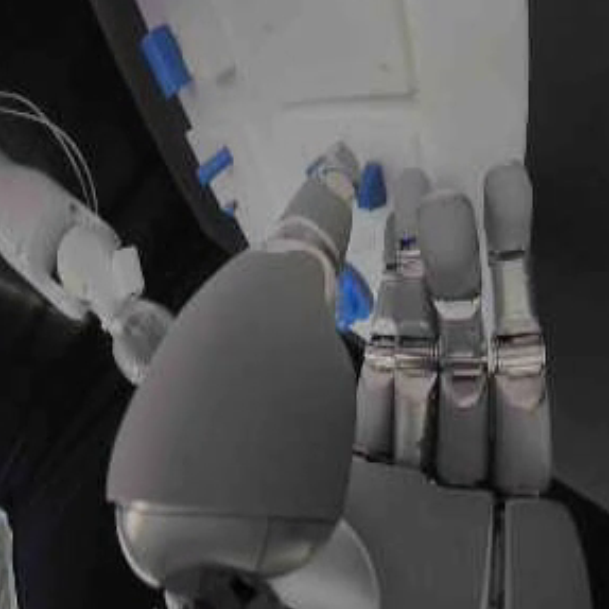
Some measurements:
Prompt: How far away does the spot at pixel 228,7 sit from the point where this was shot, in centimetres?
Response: About 14.8 centimetres

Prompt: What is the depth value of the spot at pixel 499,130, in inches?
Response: About 3.5 inches

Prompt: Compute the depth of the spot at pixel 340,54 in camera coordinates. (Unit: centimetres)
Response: About 11.5 centimetres

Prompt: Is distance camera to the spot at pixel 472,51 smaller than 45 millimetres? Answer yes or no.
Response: No

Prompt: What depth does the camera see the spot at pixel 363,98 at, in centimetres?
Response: About 12.9 centimetres

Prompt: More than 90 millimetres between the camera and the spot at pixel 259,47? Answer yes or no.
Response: Yes

